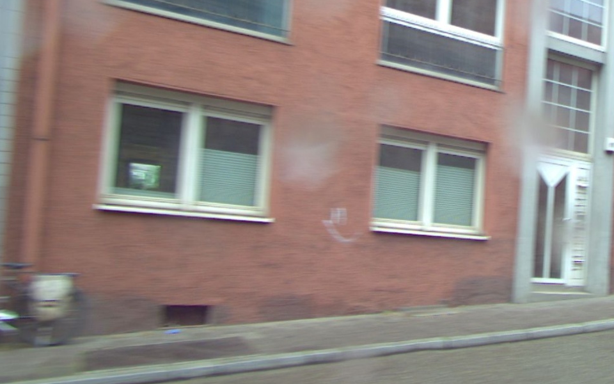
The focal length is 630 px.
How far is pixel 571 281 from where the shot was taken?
1055cm

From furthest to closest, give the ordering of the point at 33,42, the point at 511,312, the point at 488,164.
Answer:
1. the point at 488,164
2. the point at 511,312
3. the point at 33,42

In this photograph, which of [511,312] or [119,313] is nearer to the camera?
[119,313]

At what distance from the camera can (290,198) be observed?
28.5 ft

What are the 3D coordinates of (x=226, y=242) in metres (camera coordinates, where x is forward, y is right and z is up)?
(8.41, -0.99, -0.63)

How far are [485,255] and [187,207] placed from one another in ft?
15.0

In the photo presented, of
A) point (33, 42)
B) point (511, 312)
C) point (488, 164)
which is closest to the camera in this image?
point (33, 42)

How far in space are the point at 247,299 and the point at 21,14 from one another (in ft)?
13.2

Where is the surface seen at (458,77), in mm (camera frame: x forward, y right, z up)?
(9730, 2380, 1752)

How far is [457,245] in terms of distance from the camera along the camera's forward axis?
31.3 feet

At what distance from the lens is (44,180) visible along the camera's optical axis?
7771 millimetres

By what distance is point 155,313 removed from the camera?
322 inches

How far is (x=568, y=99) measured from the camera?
10683 mm

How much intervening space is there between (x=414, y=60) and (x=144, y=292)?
193 inches

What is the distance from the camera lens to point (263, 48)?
28.2ft

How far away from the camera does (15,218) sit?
7682mm

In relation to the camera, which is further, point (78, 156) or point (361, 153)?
point (361, 153)

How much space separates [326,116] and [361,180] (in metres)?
1.00

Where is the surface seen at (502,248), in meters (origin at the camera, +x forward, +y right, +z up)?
(9.81, 3.15, -0.87)

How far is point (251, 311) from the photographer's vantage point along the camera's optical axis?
849 centimetres

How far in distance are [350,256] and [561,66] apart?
541 cm

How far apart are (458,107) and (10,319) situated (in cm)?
635
